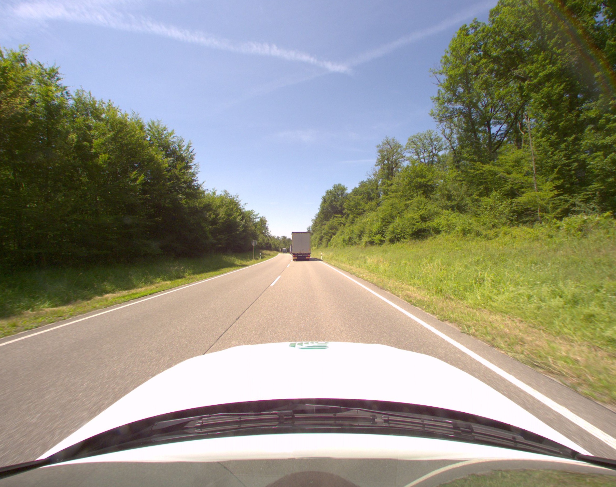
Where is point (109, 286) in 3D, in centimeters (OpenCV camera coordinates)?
(-825, 176, 1016)

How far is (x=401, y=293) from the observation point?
26.8 feet

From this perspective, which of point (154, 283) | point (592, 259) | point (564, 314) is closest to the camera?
point (564, 314)

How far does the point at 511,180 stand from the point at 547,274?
42.0ft

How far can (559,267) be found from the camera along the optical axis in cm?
761

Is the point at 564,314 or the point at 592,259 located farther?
the point at 592,259

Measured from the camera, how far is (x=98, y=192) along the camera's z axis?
46.6 ft

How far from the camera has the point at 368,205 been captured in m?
55.0

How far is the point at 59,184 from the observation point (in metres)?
12.3

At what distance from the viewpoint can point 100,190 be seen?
1498 cm

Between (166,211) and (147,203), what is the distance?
3.51 meters

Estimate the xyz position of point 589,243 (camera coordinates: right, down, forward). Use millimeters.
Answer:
(9756, -6, 8639)

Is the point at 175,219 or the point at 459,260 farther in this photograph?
the point at 175,219

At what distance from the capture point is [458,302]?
24.7ft

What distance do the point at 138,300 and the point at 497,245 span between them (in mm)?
16059

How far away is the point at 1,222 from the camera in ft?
36.2

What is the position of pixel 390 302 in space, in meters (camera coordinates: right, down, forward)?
(2.31, 1.65, 6.94)

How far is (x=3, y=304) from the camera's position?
21.7 feet

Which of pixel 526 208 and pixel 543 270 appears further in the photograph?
pixel 526 208

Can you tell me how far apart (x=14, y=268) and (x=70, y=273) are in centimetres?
201

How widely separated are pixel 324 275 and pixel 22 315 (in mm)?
11584

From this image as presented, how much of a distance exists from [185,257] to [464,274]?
25.9 metres

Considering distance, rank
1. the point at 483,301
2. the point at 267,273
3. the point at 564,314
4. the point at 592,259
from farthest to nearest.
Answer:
1. the point at 267,273
2. the point at 592,259
3. the point at 483,301
4. the point at 564,314
